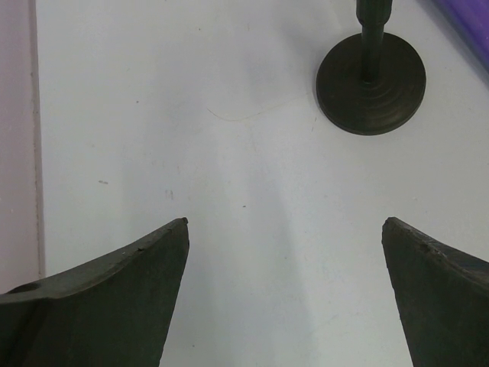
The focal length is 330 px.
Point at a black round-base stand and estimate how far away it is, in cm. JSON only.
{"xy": [370, 80], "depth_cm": 32.1}
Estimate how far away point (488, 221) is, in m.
0.296
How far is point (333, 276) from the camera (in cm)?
31.6
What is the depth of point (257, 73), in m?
0.371
